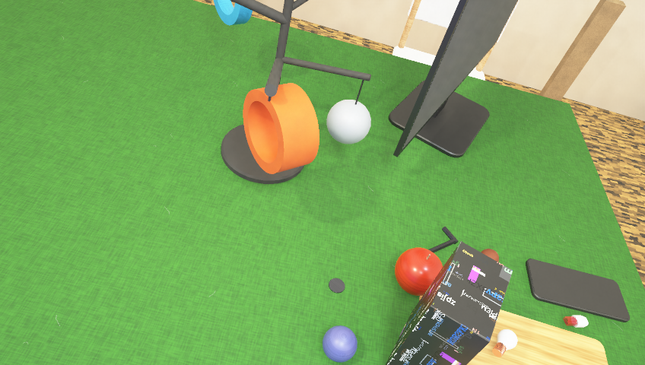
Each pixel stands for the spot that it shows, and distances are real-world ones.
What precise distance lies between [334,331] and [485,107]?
0.716 metres

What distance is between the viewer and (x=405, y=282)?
0.640 meters

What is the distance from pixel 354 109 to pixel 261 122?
0.148 metres

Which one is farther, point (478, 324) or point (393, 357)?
point (393, 357)

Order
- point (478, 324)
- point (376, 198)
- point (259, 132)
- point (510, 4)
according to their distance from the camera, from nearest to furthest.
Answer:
point (478, 324)
point (259, 132)
point (376, 198)
point (510, 4)

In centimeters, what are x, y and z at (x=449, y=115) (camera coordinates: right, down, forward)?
(27.3, -14.4, 100.0)

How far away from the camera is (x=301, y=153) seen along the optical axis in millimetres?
545

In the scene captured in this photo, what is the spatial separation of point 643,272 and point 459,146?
1.772 metres

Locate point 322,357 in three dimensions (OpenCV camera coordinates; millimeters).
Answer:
(0, 216, 579)

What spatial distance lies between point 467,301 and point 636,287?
1.576ft

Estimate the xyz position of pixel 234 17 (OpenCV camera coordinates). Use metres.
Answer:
(-0.142, -0.268, 0.757)

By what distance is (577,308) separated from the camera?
70.9cm

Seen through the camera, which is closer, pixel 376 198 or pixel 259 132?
pixel 259 132

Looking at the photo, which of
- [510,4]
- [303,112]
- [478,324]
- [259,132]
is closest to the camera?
[478,324]

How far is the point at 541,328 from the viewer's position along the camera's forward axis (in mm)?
678

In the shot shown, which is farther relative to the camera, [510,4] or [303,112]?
[510,4]

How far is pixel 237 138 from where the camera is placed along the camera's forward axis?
80.1 centimetres

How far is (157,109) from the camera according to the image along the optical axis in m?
0.831

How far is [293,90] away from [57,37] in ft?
2.086

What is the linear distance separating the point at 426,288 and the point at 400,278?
3.7 cm

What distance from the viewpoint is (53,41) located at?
905 mm

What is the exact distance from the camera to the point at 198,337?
1.847ft

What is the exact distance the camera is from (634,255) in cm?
220.7
